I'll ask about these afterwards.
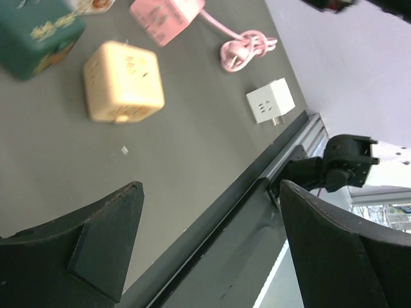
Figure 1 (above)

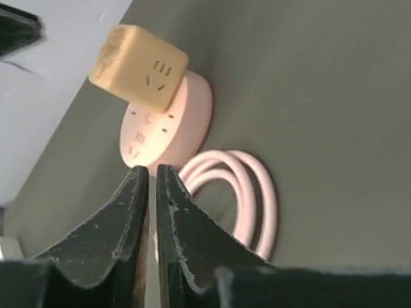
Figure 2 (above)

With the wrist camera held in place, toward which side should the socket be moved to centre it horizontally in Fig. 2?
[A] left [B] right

B

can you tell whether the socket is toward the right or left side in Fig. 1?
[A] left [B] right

B

